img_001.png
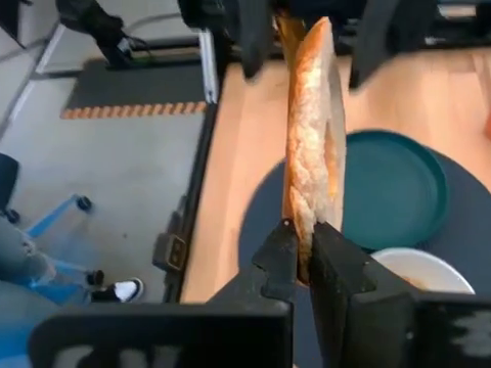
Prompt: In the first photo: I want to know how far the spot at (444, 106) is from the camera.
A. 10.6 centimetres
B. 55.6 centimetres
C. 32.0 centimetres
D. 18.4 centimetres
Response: B. 55.6 centimetres

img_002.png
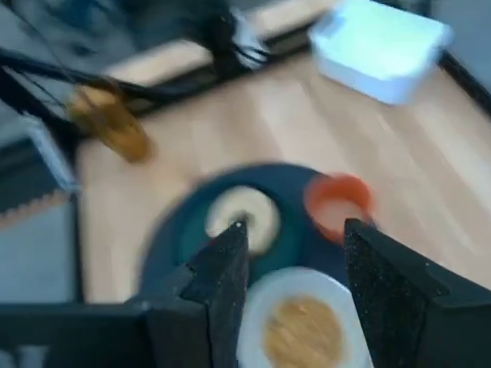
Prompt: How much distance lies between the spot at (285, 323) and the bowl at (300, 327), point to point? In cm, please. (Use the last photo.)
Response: 1.9 centimetres

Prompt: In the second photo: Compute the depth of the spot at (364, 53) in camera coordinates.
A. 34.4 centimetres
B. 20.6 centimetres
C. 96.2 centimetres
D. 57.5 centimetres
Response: D. 57.5 centimetres

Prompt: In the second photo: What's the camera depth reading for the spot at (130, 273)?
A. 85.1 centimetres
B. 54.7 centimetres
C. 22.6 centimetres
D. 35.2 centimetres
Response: B. 54.7 centimetres

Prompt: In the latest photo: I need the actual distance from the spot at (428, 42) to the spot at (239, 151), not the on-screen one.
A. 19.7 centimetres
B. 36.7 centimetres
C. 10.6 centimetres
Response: B. 36.7 centimetres

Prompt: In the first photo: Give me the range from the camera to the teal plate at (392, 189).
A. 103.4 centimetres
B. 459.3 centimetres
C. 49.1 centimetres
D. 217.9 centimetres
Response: C. 49.1 centimetres

